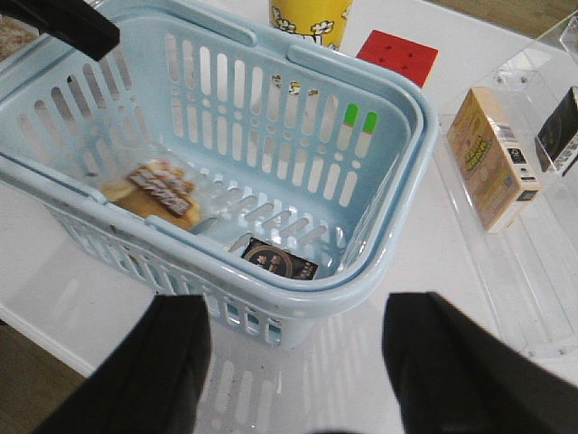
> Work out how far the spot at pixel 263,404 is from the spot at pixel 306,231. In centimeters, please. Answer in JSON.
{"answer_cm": 18.0}
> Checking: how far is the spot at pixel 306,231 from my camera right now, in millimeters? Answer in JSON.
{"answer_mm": 487}
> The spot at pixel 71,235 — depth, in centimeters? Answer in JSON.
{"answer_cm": 41.6}
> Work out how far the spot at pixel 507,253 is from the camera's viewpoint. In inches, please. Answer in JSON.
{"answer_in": 19.6}
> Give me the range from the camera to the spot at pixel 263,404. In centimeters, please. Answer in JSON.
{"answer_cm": 38.6}
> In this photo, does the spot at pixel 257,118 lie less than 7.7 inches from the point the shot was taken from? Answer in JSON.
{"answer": false}
